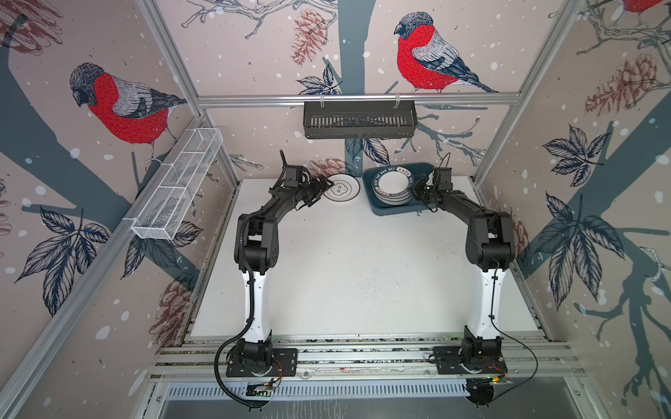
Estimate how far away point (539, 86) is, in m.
0.882
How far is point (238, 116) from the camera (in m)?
1.013
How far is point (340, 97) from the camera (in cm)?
95.7
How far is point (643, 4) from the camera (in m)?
0.555
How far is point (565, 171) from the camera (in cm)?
75.3
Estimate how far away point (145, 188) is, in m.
0.713
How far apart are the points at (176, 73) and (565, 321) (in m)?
1.492
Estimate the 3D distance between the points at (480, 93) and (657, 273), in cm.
70.6
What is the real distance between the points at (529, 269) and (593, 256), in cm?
26.7
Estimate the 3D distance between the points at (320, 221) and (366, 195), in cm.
23.0
